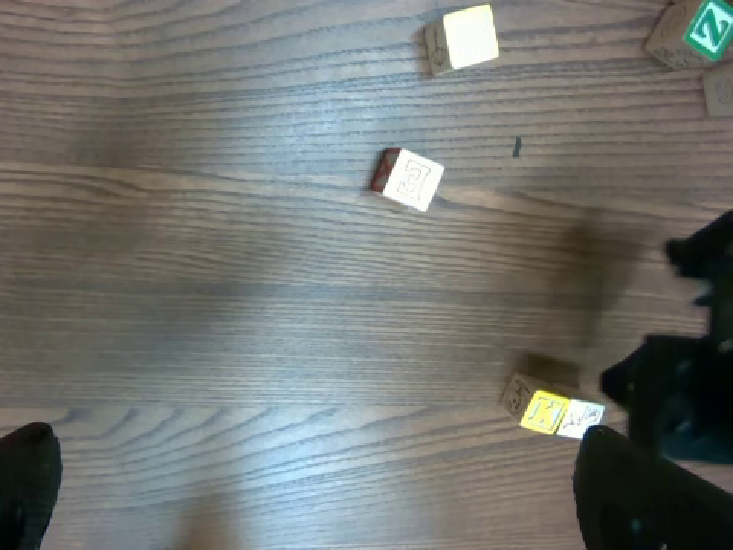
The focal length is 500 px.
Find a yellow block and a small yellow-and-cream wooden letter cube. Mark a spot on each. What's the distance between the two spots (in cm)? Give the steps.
Yellow block: pixel (544, 414), depth ~ 35.4 cm
Small yellow-and-cream wooden letter cube: pixel (458, 37), depth ~ 28.4 cm
Difference in the image plane ~ 25.1 cm
Depth difference = 35.4 - 28.4 = 7.0 cm
Distance = sqrt(difference in the image plane**2 + depth difference**2) = sqrt(25.1**2 + 7.0**2) = 26.1 cm
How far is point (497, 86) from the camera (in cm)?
32.4
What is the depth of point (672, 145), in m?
0.352
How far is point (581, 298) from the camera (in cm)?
37.1
